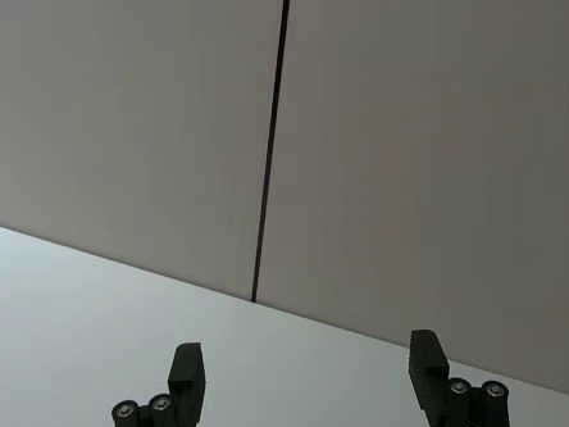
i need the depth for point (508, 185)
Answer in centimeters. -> Approx. 35.3 centimeters
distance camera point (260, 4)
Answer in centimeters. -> Approx. 33.5 centimeters
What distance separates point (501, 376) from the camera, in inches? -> Approx. 17.4 inches
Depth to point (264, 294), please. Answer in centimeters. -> Approx. 47.8 centimeters
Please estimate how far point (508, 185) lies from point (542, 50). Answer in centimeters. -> Approx. 9.5 centimeters
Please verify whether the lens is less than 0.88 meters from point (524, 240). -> Yes
